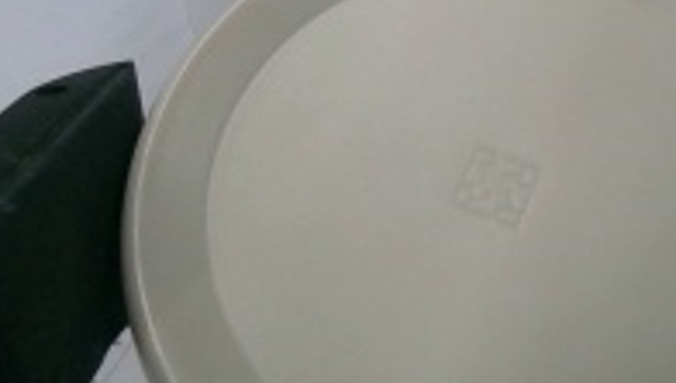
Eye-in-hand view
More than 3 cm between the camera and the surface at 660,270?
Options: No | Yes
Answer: Yes
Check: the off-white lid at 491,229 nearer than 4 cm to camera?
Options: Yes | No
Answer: No
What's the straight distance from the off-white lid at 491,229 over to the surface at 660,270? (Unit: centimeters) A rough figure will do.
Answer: 2 cm
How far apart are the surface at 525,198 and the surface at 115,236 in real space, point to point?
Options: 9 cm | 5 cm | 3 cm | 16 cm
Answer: 5 cm
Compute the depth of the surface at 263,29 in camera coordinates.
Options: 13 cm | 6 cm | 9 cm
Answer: 9 cm
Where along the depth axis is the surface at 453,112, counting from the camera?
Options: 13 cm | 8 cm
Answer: 8 cm
